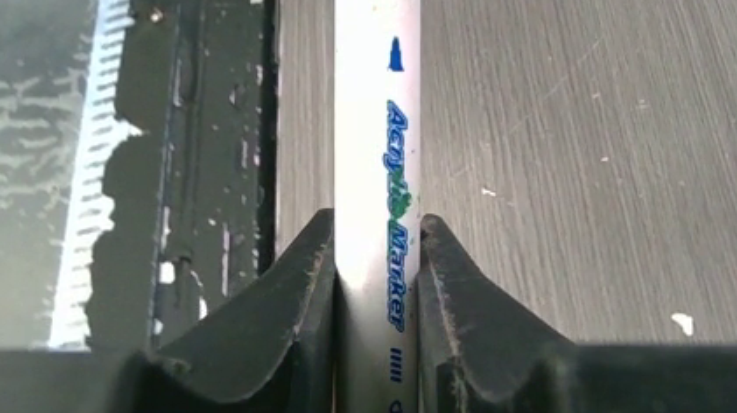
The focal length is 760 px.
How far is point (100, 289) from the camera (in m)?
0.419
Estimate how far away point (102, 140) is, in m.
0.466
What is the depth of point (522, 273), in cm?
35.0
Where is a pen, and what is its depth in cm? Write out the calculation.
Location: (375, 23)
Opposite edges: (335, 185), (419, 185)
Span in pixels = 419 - 335 = 84 px
Real span ≈ 1.2 cm
Distance from the camera = focal length * real span / span in pixels = 760 * 1.2 / 84 = 10.9 cm
